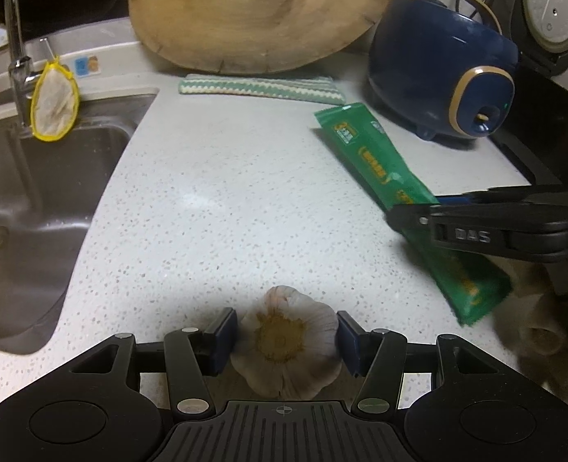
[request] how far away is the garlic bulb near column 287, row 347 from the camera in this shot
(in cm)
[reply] 12.5 cm.
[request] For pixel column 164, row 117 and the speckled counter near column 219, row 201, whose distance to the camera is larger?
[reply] Pixel column 164, row 117.
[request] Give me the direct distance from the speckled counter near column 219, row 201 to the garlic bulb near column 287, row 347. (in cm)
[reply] 14.6 cm.
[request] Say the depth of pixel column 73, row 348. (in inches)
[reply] 5.5 in.
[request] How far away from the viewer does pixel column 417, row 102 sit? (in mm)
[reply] 339 mm.
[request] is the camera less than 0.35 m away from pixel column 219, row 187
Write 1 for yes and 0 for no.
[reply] 1
